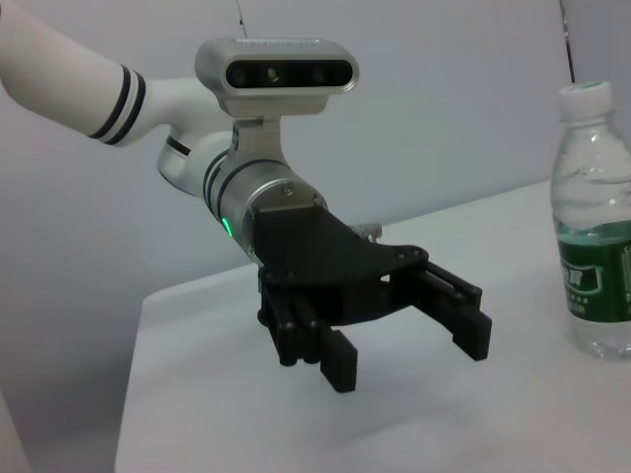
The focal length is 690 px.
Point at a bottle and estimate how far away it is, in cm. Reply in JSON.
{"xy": [604, 225], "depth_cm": 43.8}
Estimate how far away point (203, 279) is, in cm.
85.3
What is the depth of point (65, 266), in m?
0.85
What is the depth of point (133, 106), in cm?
50.0
